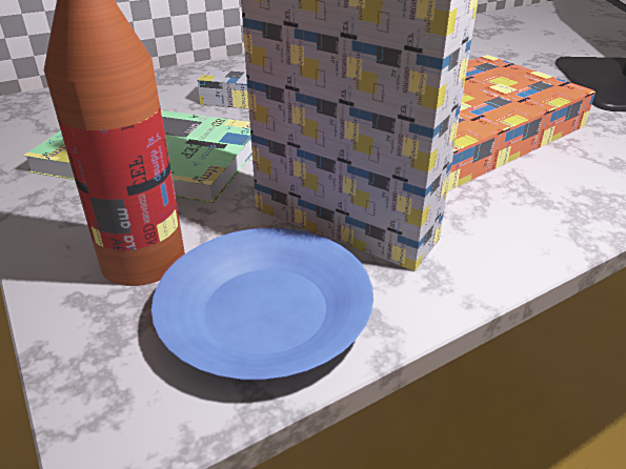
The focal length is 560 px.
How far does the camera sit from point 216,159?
63.6 centimetres

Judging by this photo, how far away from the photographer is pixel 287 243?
1.703 feet

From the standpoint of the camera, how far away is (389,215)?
0.493 m

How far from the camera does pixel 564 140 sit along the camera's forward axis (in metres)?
0.726

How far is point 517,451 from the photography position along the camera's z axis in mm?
1133

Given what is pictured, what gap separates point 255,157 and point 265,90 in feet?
0.246

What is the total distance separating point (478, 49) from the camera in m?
1.026

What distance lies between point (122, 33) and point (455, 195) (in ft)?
1.249

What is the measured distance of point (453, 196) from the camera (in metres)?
0.615

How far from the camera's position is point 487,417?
3.928 ft

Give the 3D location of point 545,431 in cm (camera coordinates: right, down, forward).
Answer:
(49.0, 41.5, 116.9)

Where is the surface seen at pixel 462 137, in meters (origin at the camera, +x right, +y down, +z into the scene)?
(0.168, -0.110, 0.617)

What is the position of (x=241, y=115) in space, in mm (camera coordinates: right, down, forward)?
(-100, -169, 787)

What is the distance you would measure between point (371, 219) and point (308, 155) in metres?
0.083

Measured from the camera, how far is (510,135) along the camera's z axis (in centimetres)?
64.8
